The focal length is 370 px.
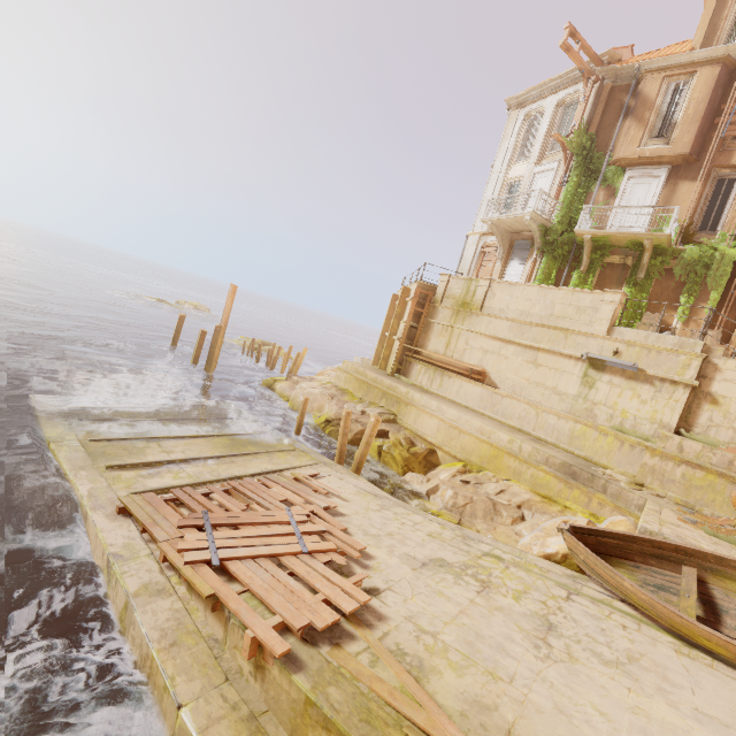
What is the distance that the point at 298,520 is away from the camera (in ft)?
24.8

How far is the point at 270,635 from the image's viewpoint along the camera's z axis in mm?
4457

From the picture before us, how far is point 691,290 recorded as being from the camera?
50.1 ft

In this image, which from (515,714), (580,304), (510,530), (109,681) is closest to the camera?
(515,714)

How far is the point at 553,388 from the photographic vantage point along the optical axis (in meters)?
13.6

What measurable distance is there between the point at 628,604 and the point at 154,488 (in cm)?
975

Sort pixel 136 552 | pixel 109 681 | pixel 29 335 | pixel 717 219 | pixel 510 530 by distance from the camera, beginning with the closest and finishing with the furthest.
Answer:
pixel 109 681 < pixel 136 552 < pixel 510 530 < pixel 717 219 < pixel 29 335

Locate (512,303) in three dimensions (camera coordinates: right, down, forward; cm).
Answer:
(605, -272, 1543)

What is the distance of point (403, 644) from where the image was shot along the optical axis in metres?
4.99

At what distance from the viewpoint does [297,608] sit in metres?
5.00

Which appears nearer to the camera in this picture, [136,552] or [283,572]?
[283,572]

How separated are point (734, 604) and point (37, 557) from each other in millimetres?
12388

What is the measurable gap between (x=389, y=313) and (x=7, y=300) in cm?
2896

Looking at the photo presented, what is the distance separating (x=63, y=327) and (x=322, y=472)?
2417cm

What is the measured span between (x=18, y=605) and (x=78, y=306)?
3661 cm

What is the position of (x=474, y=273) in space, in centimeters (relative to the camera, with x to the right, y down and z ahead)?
(681, -607, 2356)

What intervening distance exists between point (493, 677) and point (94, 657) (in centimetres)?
563

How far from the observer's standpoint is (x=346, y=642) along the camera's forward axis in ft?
15.8

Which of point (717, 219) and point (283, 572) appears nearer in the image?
point (283, 572)

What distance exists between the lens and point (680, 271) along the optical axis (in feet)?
51.0

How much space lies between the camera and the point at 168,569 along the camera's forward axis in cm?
606

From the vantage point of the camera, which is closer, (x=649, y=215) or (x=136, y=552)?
(x=136, y=552)

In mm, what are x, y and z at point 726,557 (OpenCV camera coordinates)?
(6289, 3321, 6461)
